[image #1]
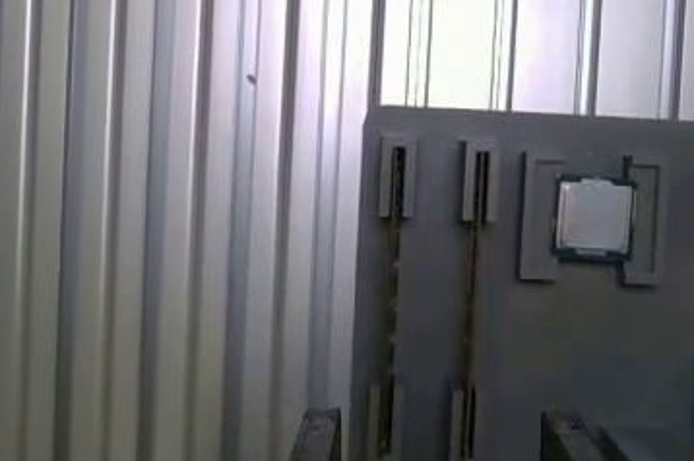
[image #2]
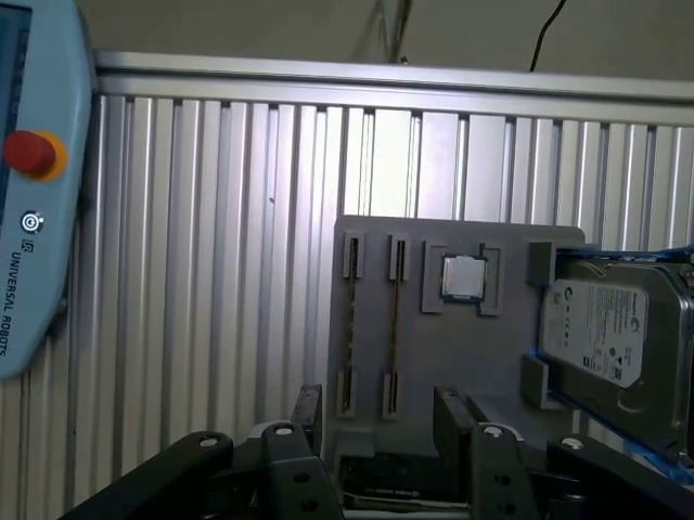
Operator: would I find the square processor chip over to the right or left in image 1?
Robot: right
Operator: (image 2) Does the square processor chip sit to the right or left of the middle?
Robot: right
